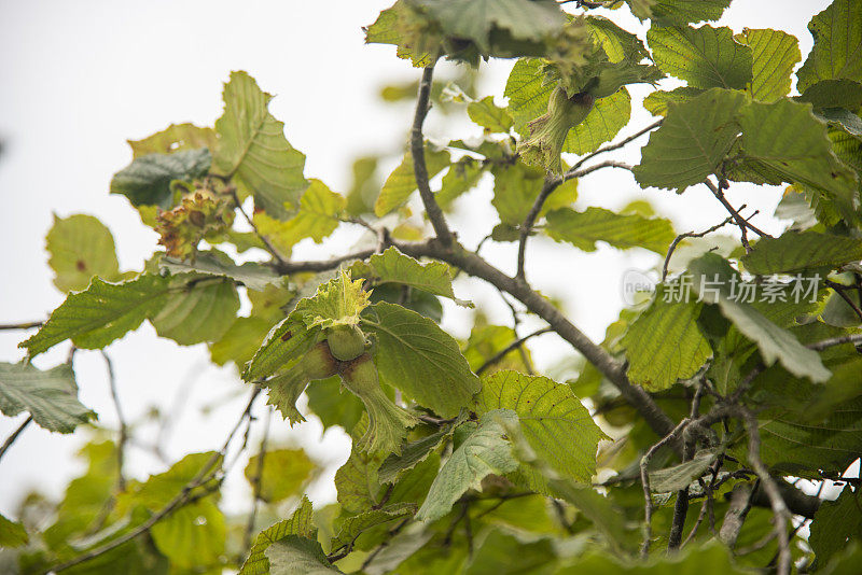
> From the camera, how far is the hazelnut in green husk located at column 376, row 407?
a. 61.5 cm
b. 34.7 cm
b.
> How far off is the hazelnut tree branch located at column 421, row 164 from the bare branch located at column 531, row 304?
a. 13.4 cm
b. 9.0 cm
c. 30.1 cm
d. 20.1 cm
b.
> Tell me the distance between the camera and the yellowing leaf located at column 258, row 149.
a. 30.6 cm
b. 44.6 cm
b.
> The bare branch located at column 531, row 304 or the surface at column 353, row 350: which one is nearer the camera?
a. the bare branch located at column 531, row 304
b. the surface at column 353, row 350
b.
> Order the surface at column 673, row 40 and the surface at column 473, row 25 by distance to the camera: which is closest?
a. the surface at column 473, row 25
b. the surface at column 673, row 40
a.
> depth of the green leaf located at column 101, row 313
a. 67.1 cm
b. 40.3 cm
b.
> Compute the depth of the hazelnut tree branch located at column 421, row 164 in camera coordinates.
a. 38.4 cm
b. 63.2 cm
a.
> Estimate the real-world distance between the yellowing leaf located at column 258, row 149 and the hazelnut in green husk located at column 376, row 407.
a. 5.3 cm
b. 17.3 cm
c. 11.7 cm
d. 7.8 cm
b.
